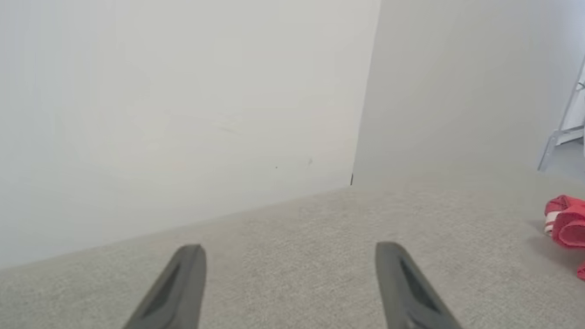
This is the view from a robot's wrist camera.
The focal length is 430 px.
What depth does the camera see the white wall at (45, 58) at in cm?

40.5

please estimate depth for the spot at pixel (189, 2)
(Unit: cm)

46.9

I want to know how far the spot at pixel (142, 220) is from the white wall at (45, 58). (Unit: cm)

21.3

Q: distance between the spot at pixel (120, 46) and the spot at pixel (73, 13) in cm?

5.2

between the spot at pixel (199, 88) and the spot at pixel (346, 318) which is further from camera

spot at pixel (199, 88)

In terms of depth, which comes first from the camera: the spot at pixel (73, 13) or the spot at pixel (387, 90)?

spot at pixel (73, 13)

Give me the depth of the spot at pixel (142, 220). (Unit: cm)

52.5

From this vantage point, how far off is the spot at pixel (120, 46) in cm?

44.3

